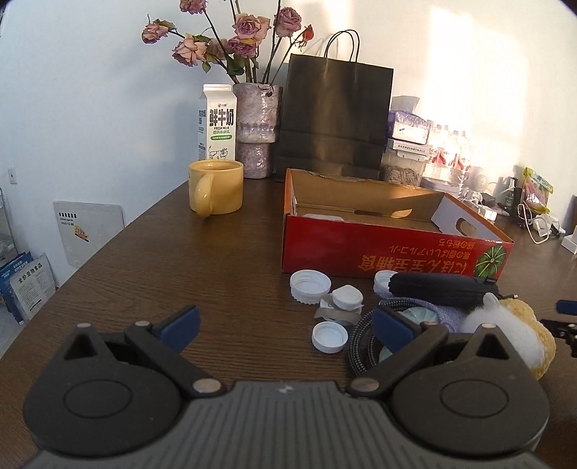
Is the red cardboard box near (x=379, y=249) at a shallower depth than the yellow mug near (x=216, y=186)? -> yes
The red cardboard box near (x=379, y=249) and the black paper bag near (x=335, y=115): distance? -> 43.1 centimetres
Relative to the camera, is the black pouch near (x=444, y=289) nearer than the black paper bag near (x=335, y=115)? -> yes
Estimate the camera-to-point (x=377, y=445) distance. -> 3.8 centimetres
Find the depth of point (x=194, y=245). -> 34.6 centimetres
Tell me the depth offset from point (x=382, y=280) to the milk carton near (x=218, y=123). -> 27.0 centimetres
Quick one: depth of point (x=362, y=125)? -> 58.4 centimetres
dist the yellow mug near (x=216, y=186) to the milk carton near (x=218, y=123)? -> 22.7 centimetres
